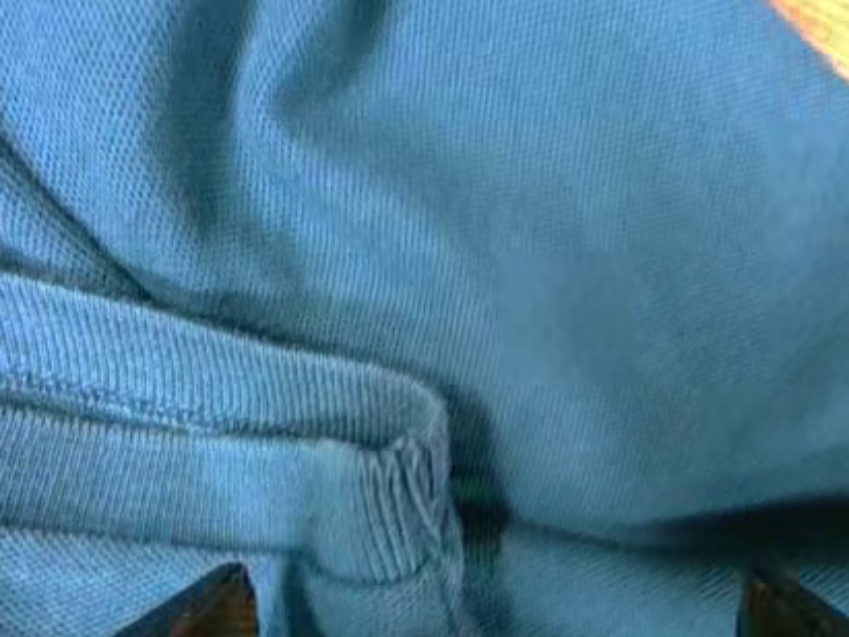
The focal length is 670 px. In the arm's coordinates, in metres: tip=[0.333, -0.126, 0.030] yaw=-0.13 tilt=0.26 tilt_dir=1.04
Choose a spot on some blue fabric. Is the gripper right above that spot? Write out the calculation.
Blue fabric: pixel (457, 300)
Spot straight below the gripper: (481, 508)
Gap right in the image ≈ -0.004 m
Gap up in the image ≈ 0.038 m
Image right, in the arm's axes = (cos(yaw), sin(yaw)) = (cos(-0.13), sin(-0.13)) = (0.992, -0.130)
Image up, in the arm's axes = (-sin(yaw), cos(yaw)) = (0.130, 0.992)
Move = gap right * image right + gap up * image up = -0.004 * (0.992, -0.130) + 0.038 * (0.130, 0.992) = (0.001, 0.038) m
Goal = tip + move = (0.333, -0.126) + (0.001, 0.038) = (0.334, -0.088) m
Length of the move = sqrt(0.001^2 + 0.038^2) = 0.038 m
Lined up (within 0.02 m)? 0.038 >= 0.02, so no
